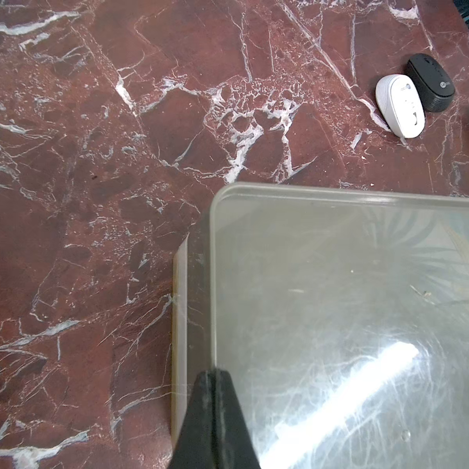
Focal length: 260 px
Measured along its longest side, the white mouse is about 94 mm.
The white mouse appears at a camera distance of 392 mm.
